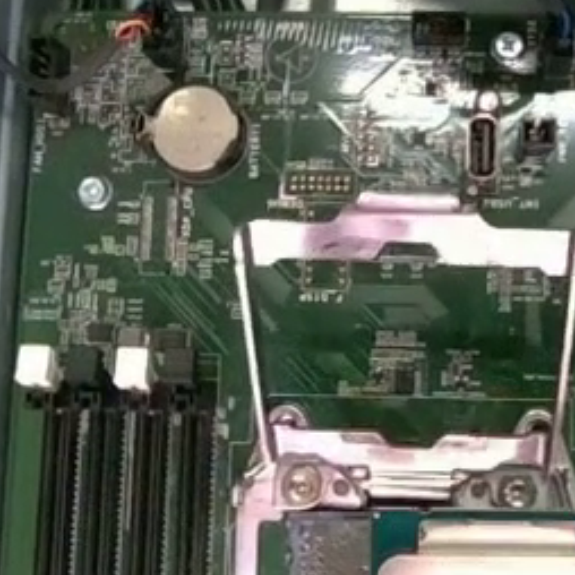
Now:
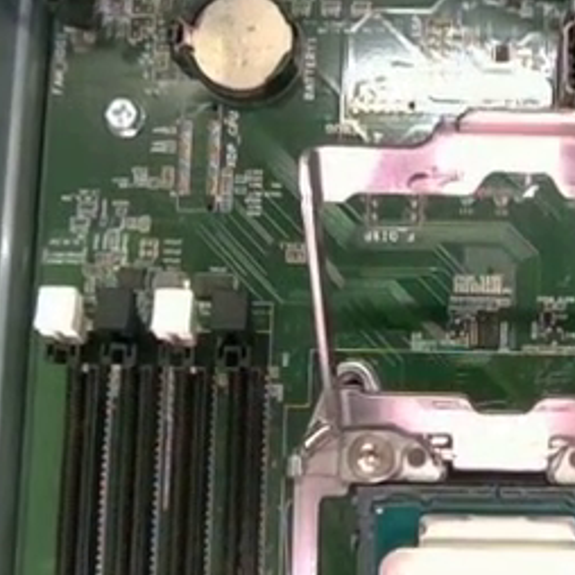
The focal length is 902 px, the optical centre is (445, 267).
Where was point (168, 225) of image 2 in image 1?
[132, 286]
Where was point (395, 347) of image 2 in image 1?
[324, 392]
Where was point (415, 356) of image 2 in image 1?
[341, 400]
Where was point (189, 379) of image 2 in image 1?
[147, 420]
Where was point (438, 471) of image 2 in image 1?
[359, 500]
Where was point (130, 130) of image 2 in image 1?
[99, 203]
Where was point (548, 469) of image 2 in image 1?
[453, 498]
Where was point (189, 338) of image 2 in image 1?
[145, 388]
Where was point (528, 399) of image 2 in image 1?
[437, 437]
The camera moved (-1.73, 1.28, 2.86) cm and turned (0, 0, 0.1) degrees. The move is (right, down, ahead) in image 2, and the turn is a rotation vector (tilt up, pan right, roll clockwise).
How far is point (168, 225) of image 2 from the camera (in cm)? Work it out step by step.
Match in image 1: (132, 286)
Lens distortion: small
Without the rotation = (132, 286) rotated by (0, 0, -0.1) degrees = (132, 287)
Disparity in y = 287 − 225 = 62 px
Pixels from centre = 287 − 267 = 20 px
Depth = (focal length × move down − pixels from centre × move ahead) ÷ disparity = (902 × 1.28 − 20 × 2.86) ÷ 62 = (1154.56 − 57.2) ÷ 62 = 1097.36 ÷ 62 = 17.7 cm
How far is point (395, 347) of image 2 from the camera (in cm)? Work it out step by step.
Match in image 1: (324, 392)
Lens distortion: small
Without the rotation = (324, 392) rotated by (0, 0, -0.1) degrees = (324, 392)
Disparity in x = 324 − 395 = -71 px
Pixels from centre = 324 − 445 = -121 px
Depth = (focal length × move right − pixels from centre × move ahead) ÷ disparity = (902 × (-1.73) − (-121) × 2.86) ÷ (-71) = (-1560.46 − (-346.06)) ÷ (-71) = -1214.4 ÷ (-71) = 17.1 cm
